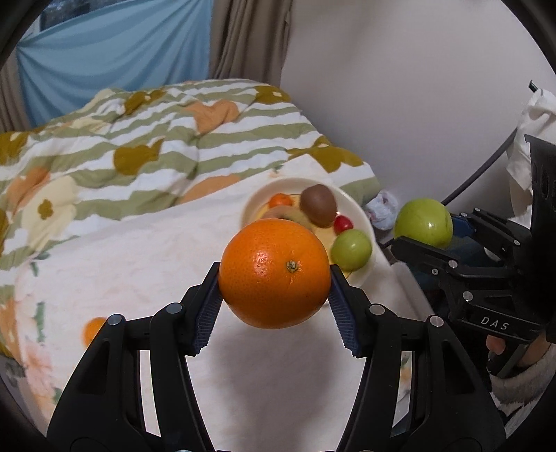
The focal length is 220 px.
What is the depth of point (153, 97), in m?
0.790
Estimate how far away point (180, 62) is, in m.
1.008
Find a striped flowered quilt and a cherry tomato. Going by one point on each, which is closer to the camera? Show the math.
Striped flowered quilt: pixel (128, 156), depth: about 52.3 cm
Cherry tomato: pixel (278, 200), depth: about 30.2 cm
Compare the depths: 30.2 < 52.3
Closer to the camera: cherry tomato
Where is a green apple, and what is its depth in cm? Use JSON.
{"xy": [423, 220], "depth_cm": 12.5}
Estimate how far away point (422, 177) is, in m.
0.627
